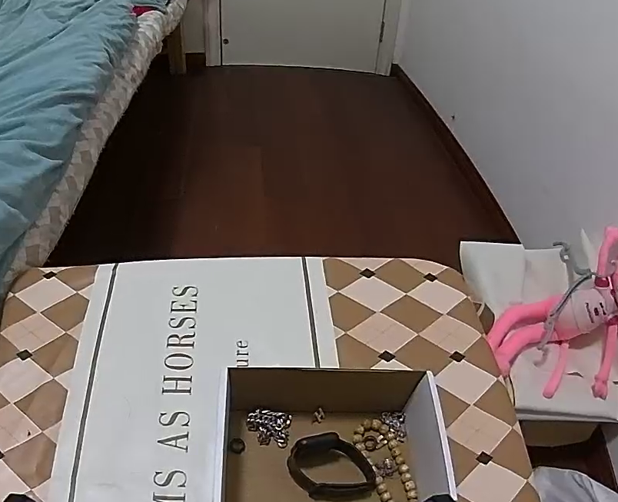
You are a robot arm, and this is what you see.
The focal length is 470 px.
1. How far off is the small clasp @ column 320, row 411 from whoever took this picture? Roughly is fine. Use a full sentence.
The small clasp @ column 320, row 411 sits 0.4m from the camera.
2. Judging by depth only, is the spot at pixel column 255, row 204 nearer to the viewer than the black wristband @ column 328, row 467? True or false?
false
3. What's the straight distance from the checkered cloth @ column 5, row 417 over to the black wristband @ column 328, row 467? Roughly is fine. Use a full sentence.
The real-world distance between the checkered cloth @ column 5, row 417 and the black wristband @ column 328, row 467 is approximately 0.3m.
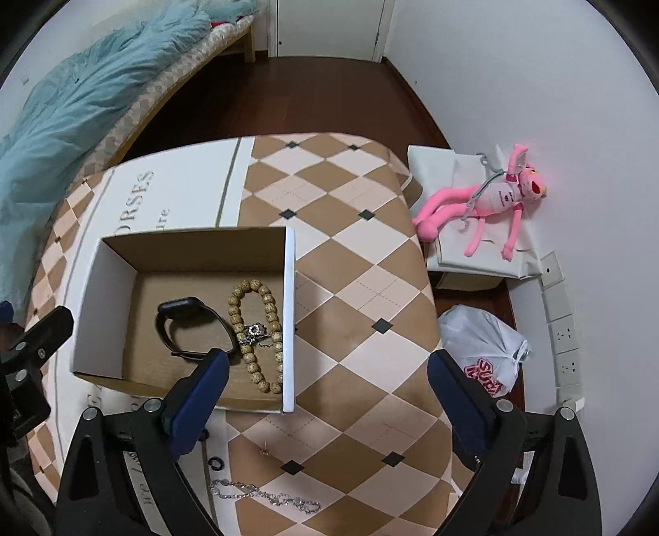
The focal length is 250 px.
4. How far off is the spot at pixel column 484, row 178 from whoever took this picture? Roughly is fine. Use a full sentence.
The spot at pixel column 484, row 178 sits 0.6m from the camera.
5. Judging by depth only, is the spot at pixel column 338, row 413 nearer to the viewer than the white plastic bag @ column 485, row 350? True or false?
true
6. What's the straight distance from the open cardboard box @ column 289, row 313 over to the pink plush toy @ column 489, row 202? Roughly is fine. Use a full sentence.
The real-world distance between the open cardboard box @ column 289, row 313 and the pink plush toy @ column 489, row 202 is approximately 0.7m.
